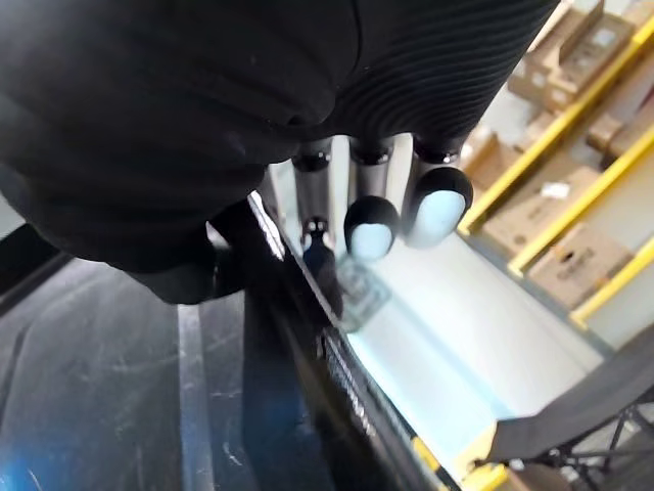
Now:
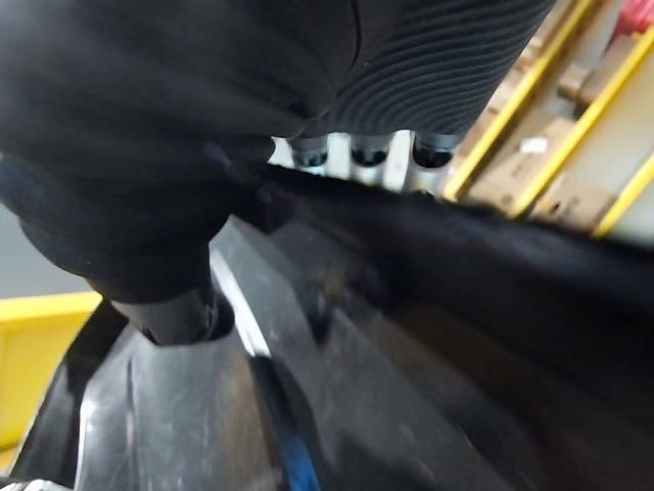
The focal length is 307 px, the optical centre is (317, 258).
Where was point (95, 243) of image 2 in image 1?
on the gripper
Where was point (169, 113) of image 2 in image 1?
on the gripper
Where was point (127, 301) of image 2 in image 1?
on the gripper
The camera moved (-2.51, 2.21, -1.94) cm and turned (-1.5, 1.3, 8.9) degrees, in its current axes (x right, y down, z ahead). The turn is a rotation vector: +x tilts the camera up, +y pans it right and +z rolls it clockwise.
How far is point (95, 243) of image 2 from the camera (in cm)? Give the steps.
Match in image 1: it moves with the camera, so can't triangulate
Depth: about 8.1 cm
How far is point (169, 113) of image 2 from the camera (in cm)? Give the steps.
Match in image 1: it moves with the camera, so can't triangulate
Depth: about 5.4 cm
